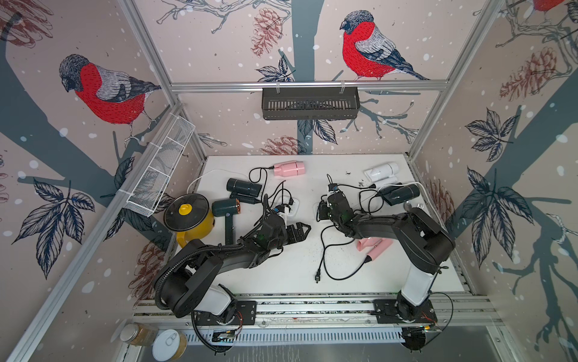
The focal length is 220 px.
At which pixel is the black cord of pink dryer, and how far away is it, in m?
(270, 168), 1.144 m
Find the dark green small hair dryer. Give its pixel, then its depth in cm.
(247, 192), 103.6 cm
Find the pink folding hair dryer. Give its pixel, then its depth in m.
(290, 168), 1.098 m
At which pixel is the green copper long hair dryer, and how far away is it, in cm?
(227, 207), 94.4 cm
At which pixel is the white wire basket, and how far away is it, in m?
(145, 198), 0.734 m
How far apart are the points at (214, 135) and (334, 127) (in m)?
0.642
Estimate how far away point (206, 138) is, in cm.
118.2
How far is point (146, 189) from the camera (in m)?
0.812
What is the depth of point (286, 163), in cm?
116.0
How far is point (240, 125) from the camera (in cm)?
112.3
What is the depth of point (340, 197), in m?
0.763
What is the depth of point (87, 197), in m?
0.602
